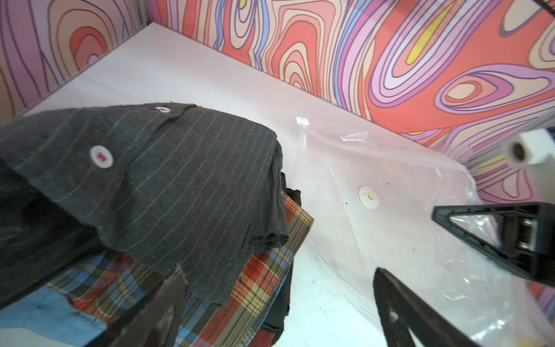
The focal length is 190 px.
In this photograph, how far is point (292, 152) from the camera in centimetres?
47.5

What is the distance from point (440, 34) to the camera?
0.490 metres

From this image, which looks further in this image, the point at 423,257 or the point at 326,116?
the point at 326,116

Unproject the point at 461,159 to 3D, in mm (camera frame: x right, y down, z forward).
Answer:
(711, -40, 751)

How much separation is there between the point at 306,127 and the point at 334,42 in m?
0.237

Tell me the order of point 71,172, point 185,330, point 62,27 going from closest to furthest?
point 71,172 → point 185,330 → point 62,27

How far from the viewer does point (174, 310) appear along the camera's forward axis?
0.284ft

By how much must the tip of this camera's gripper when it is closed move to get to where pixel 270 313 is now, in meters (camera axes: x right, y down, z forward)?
(-0.011, 0.125, 0.159)

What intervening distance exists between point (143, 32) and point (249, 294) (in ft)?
2.146

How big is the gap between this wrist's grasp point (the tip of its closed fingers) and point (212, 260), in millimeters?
92

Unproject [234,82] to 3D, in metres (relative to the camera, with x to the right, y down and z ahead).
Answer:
(-0.122, -0.229, 0.537)

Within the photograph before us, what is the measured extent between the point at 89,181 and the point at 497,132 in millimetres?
997

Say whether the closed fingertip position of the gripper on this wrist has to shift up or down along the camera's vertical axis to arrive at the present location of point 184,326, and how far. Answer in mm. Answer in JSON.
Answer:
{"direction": "down", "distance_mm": 90}

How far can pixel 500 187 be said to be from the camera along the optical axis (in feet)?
2.086

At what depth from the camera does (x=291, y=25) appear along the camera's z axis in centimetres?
53.1

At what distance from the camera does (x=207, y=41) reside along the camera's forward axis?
59.5 cm

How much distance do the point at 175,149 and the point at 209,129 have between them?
5.9 cm

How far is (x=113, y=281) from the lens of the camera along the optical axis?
17.2cm

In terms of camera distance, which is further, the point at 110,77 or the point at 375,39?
the point at 375,39

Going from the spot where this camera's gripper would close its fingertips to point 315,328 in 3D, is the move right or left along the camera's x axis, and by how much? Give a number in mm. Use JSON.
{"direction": "right", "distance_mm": 57}

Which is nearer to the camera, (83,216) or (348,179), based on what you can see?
(83,216)

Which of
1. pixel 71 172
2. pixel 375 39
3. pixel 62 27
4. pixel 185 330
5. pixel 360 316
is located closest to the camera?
pixel 71 172

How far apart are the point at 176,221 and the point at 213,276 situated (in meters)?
0.063

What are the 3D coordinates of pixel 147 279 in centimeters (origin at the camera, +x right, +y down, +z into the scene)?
(-12.0, 9.3, 17.5)

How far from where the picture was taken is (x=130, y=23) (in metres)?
0.544

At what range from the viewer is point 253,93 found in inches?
21.26

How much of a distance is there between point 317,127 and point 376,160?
7.75 inches
